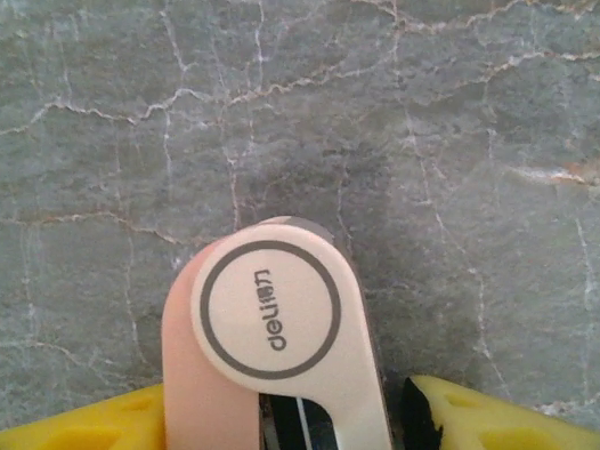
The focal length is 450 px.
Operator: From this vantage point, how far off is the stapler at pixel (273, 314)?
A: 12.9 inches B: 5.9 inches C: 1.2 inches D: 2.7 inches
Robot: D: 2.7 inches
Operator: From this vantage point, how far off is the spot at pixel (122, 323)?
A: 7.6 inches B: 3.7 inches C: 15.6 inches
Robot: B: 3.7 inches
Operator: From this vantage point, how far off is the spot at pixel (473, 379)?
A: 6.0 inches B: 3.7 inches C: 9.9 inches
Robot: B: 3.7 inches
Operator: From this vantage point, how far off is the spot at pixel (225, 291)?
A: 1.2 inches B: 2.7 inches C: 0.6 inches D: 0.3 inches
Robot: B: 2.7 inches
